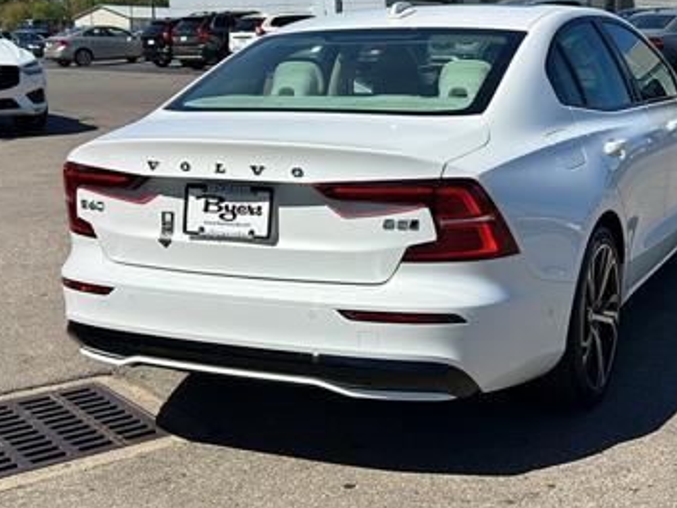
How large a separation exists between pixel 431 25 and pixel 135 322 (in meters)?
1.86

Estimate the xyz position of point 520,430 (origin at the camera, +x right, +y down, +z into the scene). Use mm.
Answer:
(697, 675, 4031)

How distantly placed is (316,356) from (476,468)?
76cm

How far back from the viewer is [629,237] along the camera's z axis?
4509 millimetres

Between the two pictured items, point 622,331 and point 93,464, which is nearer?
point 93,464

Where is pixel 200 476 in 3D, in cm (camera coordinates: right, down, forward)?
(-48, 77, 371)

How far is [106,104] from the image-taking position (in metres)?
20.4

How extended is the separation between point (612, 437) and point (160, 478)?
166 cm

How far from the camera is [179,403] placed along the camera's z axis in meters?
4.43

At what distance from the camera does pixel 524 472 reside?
3.66 meters

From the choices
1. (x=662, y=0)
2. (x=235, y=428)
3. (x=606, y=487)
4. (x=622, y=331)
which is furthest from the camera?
(x=662, y=0)

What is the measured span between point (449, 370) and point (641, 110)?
2.23 metres

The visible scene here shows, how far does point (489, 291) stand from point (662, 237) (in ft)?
7.09

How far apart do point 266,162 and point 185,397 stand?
1445mm

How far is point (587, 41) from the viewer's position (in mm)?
4841

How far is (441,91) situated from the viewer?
13.3 ft

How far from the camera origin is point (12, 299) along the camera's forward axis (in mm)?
6001

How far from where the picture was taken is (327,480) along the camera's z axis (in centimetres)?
366

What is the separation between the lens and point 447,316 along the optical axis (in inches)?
130

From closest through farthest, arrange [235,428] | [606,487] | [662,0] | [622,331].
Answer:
1. [606,487]
2. [235,428]
3. [622,331]
4. [662,0]

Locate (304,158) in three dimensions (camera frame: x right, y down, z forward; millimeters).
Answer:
(-108, -308, 3402)

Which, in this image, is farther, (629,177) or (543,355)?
(629,177)

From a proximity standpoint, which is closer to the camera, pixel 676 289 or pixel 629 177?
pixel 629 177
